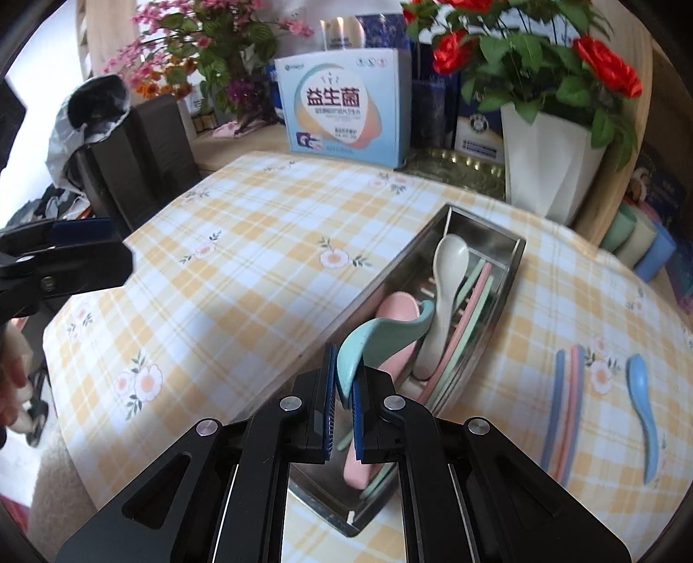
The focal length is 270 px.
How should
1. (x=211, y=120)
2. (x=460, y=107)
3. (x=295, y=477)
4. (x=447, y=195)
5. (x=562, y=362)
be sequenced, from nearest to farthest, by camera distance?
(x=295, y=477) → (x=562, y=362) → (x=447, y=195) → (x=460, y=107) → (x=211, y=120)

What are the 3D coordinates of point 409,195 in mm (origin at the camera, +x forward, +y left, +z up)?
(351, -94, 129)

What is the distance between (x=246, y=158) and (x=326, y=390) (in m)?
0.562

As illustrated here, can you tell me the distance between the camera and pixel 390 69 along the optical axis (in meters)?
0.324

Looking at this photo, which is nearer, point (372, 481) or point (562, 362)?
point (372, 481)

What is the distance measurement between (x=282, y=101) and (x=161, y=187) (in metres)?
0.384

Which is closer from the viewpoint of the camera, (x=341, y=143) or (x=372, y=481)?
(x=372, y=481)

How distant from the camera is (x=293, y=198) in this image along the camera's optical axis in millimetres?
364

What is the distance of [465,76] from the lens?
0.222 metres

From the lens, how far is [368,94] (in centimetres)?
38.1

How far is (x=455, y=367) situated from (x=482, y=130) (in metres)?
0.541

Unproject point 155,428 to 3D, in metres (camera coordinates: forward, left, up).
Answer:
(0.162, 0.158, -0.119)

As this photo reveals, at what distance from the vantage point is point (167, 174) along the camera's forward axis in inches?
21.85

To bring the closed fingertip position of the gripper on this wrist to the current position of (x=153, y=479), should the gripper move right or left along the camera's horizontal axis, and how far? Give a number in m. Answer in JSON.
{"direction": "left", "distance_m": 0.049}

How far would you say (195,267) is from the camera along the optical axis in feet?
0.933

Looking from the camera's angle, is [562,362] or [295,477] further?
[562,362]

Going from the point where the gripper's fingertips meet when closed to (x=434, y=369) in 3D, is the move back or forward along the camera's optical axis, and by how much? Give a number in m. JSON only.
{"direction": "forward", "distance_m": 0.052}

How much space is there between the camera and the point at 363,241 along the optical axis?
0.291m

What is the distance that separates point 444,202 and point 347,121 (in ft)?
0.863

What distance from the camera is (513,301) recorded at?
0.737ft

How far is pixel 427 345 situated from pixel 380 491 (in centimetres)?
10.7

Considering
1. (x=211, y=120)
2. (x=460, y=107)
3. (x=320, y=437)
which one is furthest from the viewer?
(x=211, y=120)

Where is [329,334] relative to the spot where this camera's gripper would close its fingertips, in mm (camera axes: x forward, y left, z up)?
(42, 9, 6)

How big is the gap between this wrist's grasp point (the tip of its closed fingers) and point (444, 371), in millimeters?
91

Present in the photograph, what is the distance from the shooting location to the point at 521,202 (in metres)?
0.318

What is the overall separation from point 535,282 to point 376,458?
0.268 m

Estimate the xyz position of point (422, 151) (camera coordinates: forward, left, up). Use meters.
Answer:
(0.510, -0.174, 0.296)
